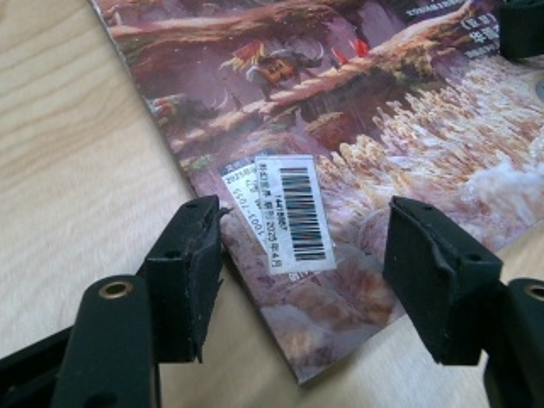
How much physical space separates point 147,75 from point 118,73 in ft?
0.041

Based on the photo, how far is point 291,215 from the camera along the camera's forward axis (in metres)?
0.101

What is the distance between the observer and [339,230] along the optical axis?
10.0cm

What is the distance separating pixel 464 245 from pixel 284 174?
0.052 meters

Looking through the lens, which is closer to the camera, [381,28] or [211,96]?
[211,96]

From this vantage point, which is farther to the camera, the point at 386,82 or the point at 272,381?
the point at 386,82

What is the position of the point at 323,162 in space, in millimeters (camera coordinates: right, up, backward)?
(16, 13, -113)

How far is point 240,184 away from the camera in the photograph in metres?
0.103

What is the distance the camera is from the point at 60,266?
4.00 inches

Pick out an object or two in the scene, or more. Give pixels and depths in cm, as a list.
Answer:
- white barcode sticker (293,209): 10.1 cm

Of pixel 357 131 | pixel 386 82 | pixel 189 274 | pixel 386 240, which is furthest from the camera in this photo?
pixel 386 82

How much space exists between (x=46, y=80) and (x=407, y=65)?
0.465ft

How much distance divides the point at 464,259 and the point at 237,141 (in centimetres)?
7.1

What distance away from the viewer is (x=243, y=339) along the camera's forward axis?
3.92 inches

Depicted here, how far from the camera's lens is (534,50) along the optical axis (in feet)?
0.526

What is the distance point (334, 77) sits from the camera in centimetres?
14.4

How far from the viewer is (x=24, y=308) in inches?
3.73

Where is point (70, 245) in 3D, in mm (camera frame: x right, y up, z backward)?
(-58, -12, -105)
